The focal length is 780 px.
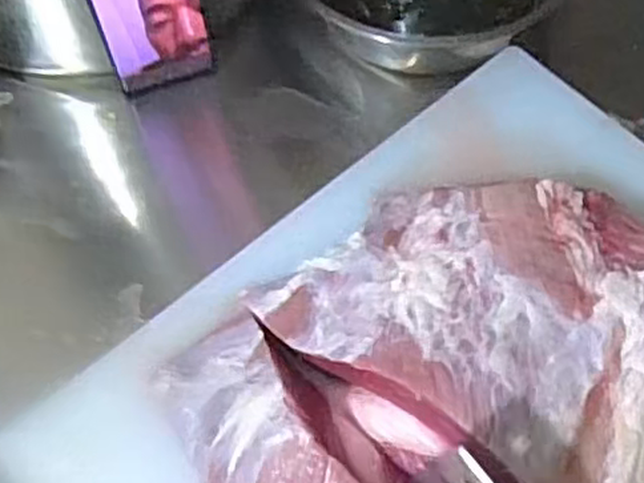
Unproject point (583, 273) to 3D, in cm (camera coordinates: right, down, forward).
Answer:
(14.9, 2.0, 44.1)

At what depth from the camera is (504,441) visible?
38.9cm

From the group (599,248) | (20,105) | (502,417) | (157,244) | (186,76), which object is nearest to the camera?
(502,417)

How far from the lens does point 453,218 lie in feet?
1.53

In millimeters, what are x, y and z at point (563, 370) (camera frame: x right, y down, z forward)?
(131, 70, 411)

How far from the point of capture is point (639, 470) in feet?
1.26

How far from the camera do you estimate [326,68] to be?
2.262ft

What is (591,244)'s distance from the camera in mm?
453

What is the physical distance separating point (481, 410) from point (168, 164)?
387 mm

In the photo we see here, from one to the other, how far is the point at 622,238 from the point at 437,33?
240mm

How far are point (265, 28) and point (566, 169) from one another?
26.5cm

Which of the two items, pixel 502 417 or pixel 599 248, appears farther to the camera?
pixel 599 248

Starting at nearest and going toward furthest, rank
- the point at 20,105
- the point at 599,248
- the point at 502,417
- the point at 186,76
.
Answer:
1. the point at 502,417
2. the point at 599,248
3. the point at 186,76
4. the point at 20,105

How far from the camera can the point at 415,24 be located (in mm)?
624

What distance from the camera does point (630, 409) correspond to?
0.40 meters

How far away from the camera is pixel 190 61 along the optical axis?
24.74 inches

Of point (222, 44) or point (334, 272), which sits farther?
point (222, 44)

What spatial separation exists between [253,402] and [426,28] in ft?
1.10

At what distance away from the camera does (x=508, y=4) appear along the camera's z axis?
2.064 ft

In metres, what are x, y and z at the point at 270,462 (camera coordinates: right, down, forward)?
(-0.027, 0.119, 0.406)

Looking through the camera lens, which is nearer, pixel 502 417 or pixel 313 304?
pixel 502 417

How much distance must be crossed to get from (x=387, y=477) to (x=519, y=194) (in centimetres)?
18.1

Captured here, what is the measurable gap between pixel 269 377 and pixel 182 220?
0.30m
